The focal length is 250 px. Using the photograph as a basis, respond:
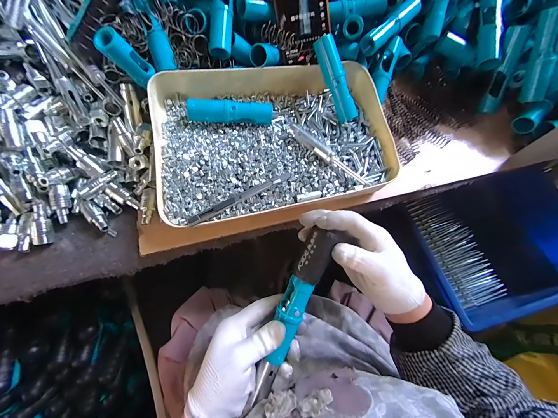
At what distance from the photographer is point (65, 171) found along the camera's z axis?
1.116ft

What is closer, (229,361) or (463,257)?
(229,361)

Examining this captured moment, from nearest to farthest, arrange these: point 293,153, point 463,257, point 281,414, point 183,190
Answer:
point 281,414 → point 183,190 → point 293,153 → point 463,257

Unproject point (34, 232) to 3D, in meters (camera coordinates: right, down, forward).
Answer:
(-0.322, 0.031, 0.330)

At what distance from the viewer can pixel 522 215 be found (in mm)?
567

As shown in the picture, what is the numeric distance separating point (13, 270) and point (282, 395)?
14.76 inches

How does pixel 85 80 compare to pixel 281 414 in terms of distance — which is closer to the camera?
pixel 281 414

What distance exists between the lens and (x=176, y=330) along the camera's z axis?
17.63 inches

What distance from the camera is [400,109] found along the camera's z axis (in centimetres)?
44.0

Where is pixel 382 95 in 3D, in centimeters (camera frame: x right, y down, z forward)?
(17.8, -19.5, 43.0)

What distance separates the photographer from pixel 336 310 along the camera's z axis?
0.483 meters

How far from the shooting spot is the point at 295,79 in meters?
0.407

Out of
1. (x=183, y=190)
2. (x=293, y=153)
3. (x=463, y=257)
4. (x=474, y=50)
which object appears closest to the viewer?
(x=183, y=190)

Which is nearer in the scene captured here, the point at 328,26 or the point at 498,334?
the point at 328,26

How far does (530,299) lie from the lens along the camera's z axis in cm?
50.4

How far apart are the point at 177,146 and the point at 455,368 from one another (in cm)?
43.9

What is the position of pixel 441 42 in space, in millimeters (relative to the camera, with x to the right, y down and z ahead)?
(275, -283, 426)

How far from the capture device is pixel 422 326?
1.056 ft

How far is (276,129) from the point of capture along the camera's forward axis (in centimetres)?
37.8

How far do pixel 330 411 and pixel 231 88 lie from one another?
42.5cm

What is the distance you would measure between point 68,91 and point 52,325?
41.7 cm

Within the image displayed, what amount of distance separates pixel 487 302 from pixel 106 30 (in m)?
0.818

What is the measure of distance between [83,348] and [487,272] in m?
0.864
